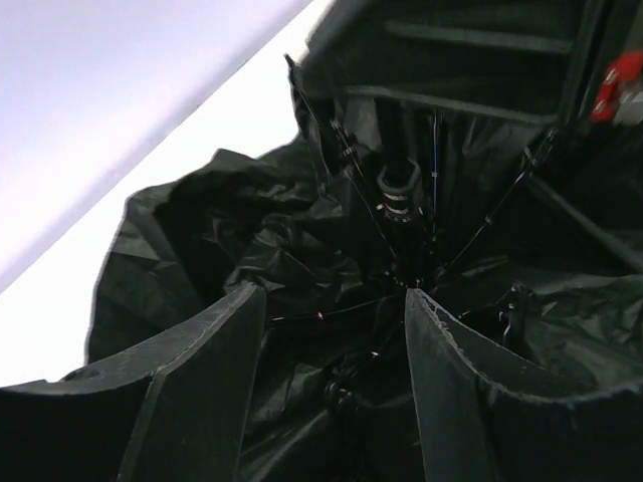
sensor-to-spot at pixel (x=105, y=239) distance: 18.5 in
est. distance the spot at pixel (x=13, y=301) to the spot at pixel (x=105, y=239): 4.6 in
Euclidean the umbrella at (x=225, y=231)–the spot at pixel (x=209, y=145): 8.9 in
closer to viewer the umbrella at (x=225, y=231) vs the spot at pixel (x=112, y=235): the umbrella at (x=225, y=231)
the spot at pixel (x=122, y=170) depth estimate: 19.9 in
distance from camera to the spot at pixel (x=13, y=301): 18.6 in
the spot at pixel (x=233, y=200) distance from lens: 11.4 in
